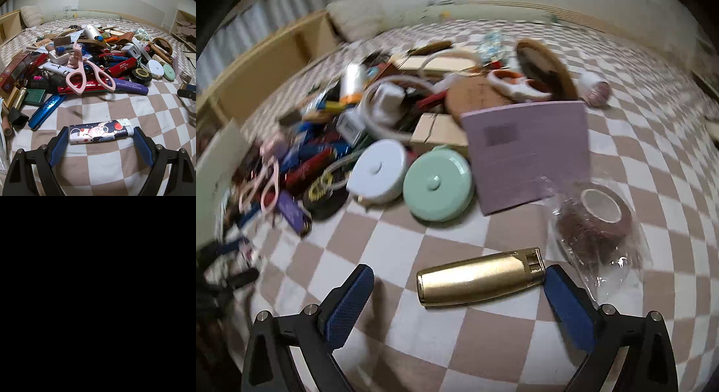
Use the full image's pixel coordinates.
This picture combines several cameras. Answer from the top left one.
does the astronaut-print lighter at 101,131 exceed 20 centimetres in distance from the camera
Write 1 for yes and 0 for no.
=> 0
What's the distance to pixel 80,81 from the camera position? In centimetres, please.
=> 15 centimetres
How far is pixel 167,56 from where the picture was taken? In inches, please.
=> 9 inches
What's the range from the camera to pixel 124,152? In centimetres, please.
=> 10 centimetres
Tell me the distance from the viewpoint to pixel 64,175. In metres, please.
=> 0.07 metres
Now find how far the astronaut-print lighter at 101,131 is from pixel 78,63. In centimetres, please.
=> 10 centimetres
